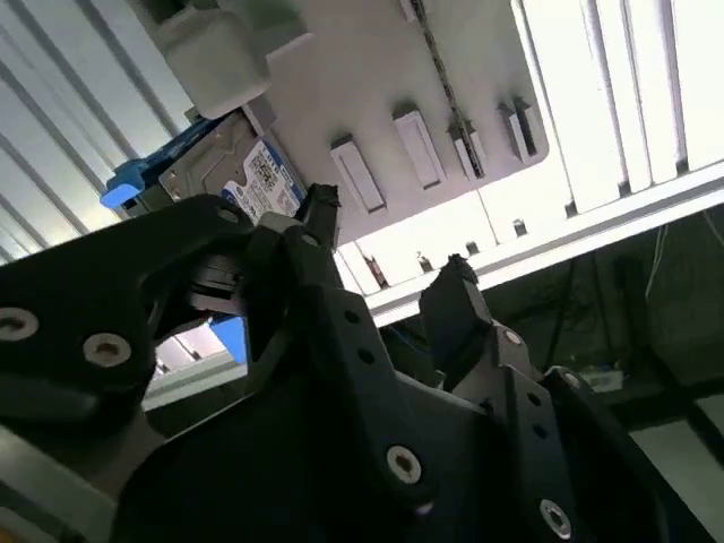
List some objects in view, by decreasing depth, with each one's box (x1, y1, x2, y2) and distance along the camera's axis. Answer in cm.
white plastic block: [330, 139, 386, 213], 30.7 cm
white plastic block: [395, 110, 445, 189], 29.7 cm
gray slotted plastic board: [267, 0, 548, 243], 28.3 cm
white plastic block: [499, 104, 531, 164], 27.8 cm

